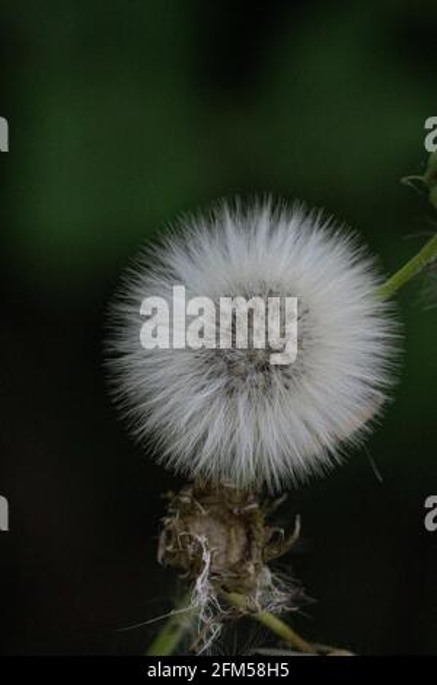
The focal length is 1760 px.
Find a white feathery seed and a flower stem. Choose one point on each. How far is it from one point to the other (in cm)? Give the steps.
White feathery seed: at (243, 385), depth ≈ 16.8 cm
Flower stem: at (271, 623), depth ≈ 17.6 cm
Gap in the image plane ≈ 2.4 cm
Depth gap = 17.6 - 16.8 = 0.8 cm
Distance = √(gap in the image plane² + depth gap²) = √(2.4² + 0.8²) = 2.5 cm
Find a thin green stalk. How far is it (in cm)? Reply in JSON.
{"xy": [172, 630], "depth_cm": 18.5}
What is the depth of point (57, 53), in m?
0.190
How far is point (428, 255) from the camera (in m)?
0.173
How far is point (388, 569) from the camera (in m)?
0.192
